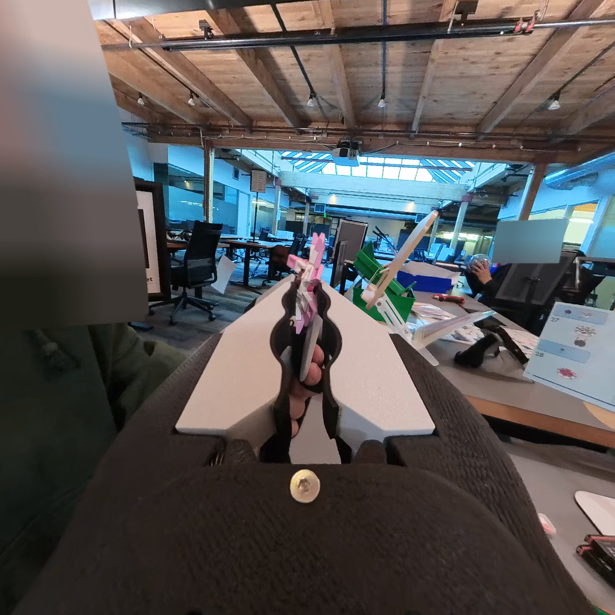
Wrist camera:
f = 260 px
(1) Determine whether the spot at pixel (574, 498) is positioned at a distance of less than 220 mm from the camera.
Options: Yes | No
Solution: No
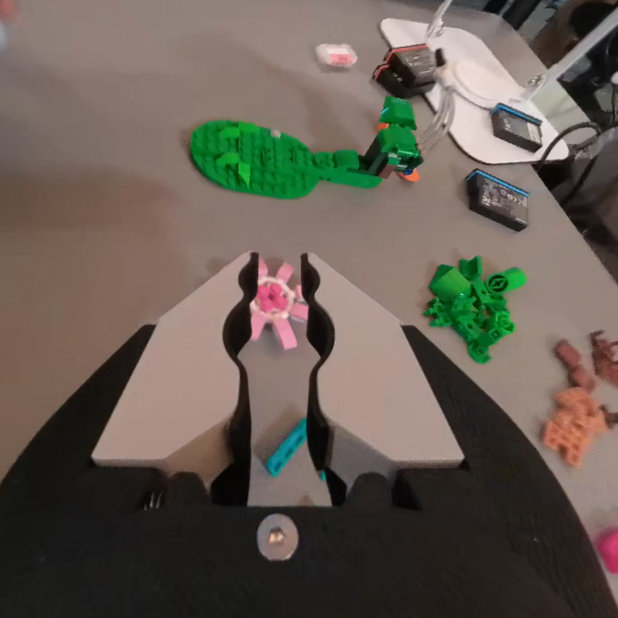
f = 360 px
(2) Determine whether the spot at pixel (306, 471) is positioned at a distance of less than 380 mm from the camera.
Options: No | Yes
Solution: Yes
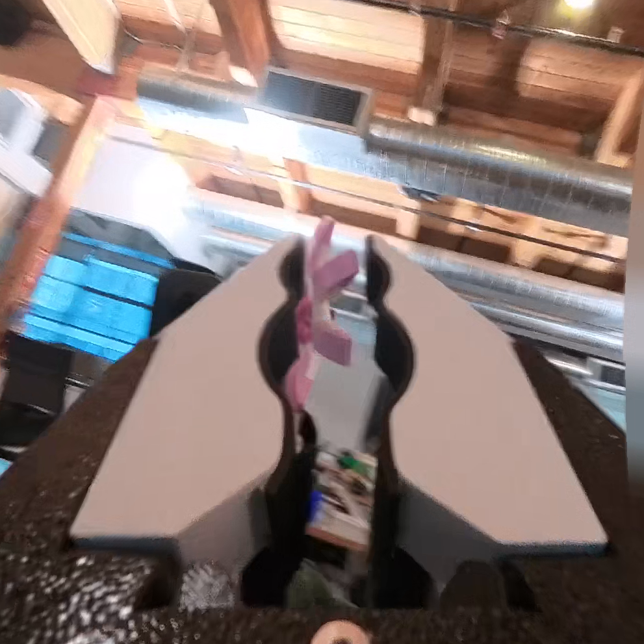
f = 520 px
(3) Determine whether the spot at pixel (297, 140) is positioned at a distance of less than 2000 mm from the camera.
Options: No | Yes
Solution: No
